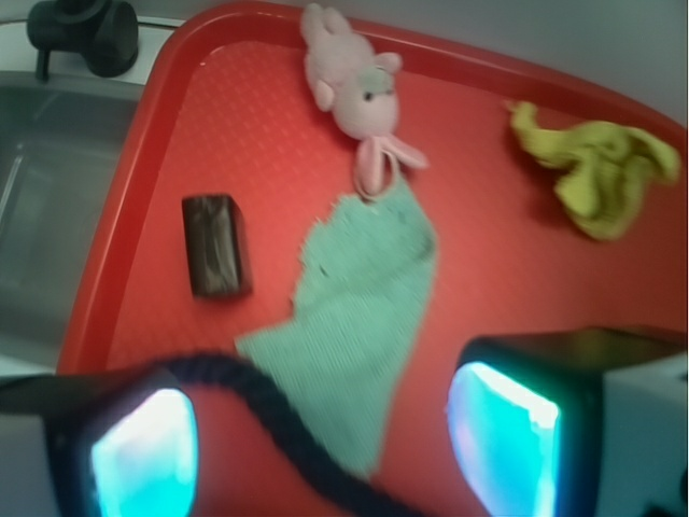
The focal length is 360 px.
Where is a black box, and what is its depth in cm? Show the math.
Location: (216, 245)
Opposite edges: (210, 194), (223, 299)
Size in the image = √((223 − 210)² + (299 − 194)²) = 106 px
True size ≈ 4.8 cm
Distance = focal length × true size / size in the image = 360 × 4.8 / 106 = 16.3 cm
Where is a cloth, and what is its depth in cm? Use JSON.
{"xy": [361, 313], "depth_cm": 17.9}
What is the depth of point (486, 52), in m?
0.213
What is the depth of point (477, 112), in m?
0.217
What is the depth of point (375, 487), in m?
0.166
